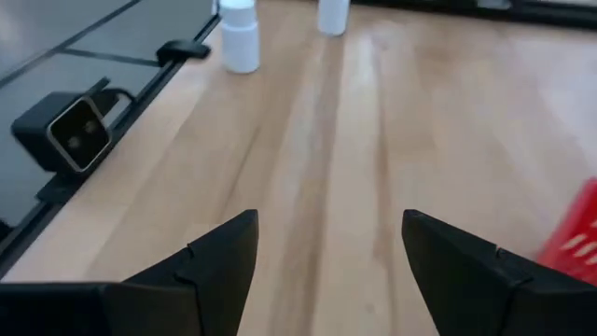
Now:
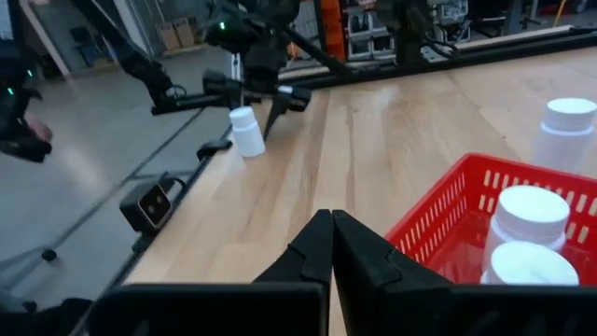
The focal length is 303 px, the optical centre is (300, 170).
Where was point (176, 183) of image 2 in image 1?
[122, 99]
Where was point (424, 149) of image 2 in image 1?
[476, 130]
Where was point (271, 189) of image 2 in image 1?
[268, 139]
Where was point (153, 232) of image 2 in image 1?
[78, 177]
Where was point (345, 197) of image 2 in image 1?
[374, 177]
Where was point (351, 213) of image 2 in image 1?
[384, 207]
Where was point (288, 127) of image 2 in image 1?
[291, 45]
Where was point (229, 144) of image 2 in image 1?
[208, 51]
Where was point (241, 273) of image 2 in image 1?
hidden
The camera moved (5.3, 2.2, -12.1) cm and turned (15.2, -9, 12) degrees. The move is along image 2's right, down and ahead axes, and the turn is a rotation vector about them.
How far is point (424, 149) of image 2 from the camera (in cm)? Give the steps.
Match in image 1: (476, 130)
Lens distortion: small
Without the rotation = (476, 130) rotated by (-15.2, 9, -12) degrees = (537, 166)
Parallax in x = 537 − 424 = 113 px
Pixels from centre = 537 − 300 = 237 px
Depth = (focal length × move right − pixels from centre × move ahead) / parallax = (303 × 5.3 − 237 × (-12.1)) / 113 = (1605.9 − (-2867.7)) / 113 = 4473.6 / 113 = 39.6 cm
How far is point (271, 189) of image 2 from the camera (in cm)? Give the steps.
Match in image 1: (268, 139)
Lens distortion: small
Without the rotation = (268, 139) rotated by (-15.2, 9, -12) degrees = (318, 222)
Parallax in x = 318 − 271 = 47 px
Pixels from centre = 318 − 300 = 18 px
Depth = (focal length × move right − pixels from centre × move ahead) / parallax = (303 × 5.3 − 18 × (-12.1)) / 47 = (1605.9 − (-217.8)) / 47 = 1823.7 / 47 = 38.8 cm
